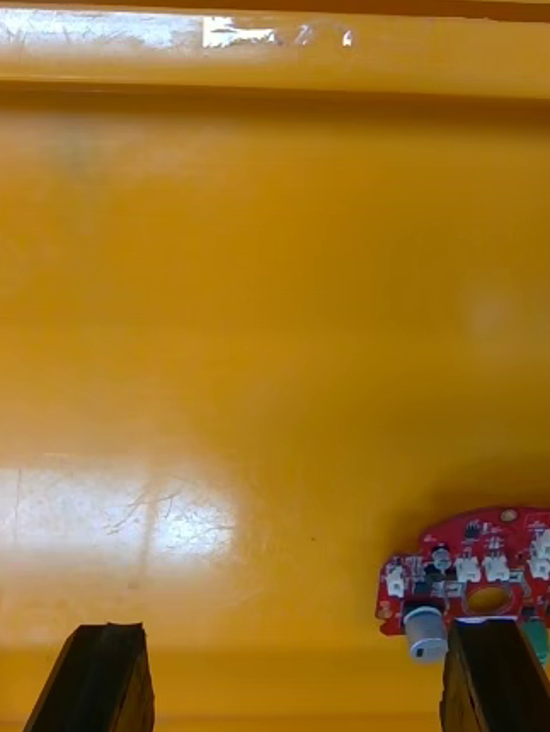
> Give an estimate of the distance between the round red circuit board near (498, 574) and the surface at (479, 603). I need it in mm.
23 mm
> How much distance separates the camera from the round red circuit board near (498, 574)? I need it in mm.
256 mm
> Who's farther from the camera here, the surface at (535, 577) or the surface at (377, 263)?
the surface at (535, 577)
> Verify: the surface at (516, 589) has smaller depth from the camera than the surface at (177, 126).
nope
